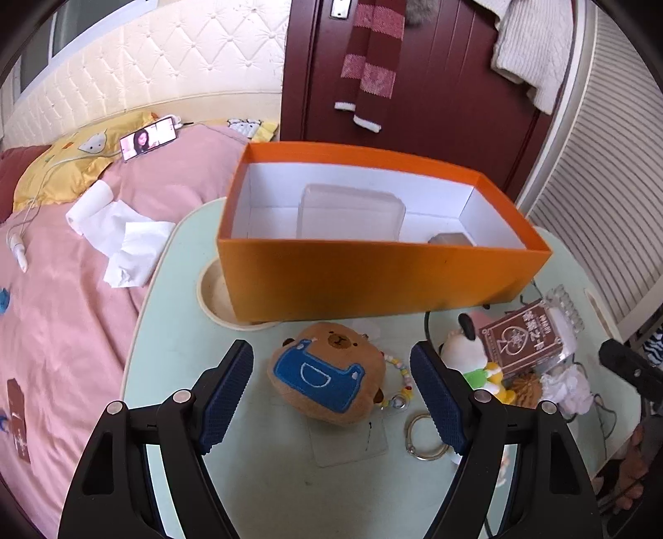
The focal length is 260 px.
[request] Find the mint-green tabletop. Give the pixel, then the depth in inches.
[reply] (174, 290), 6 in
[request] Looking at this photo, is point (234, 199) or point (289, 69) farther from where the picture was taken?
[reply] Checking point (234, 199) against point (289, 69), the farther from the camera turns out to be point (289, 69).
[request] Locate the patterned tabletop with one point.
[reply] I can't find the patterned tabletop in this picture.
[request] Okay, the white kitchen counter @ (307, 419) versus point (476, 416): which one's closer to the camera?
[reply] This photo doesn't show any white kitchen counter.
